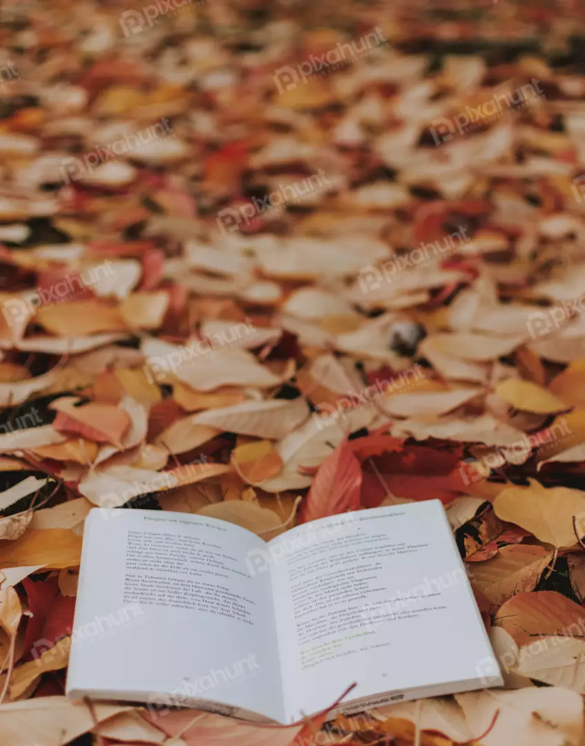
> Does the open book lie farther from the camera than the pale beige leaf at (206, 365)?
No.
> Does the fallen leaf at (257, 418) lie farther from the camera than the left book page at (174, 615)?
Yes.
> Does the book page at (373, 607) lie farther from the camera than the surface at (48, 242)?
No.
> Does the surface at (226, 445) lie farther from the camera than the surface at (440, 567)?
Yes.
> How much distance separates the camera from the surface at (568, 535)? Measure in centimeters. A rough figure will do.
65
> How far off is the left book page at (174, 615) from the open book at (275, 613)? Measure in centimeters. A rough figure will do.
6
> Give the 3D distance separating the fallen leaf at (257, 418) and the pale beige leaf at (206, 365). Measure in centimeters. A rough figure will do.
7
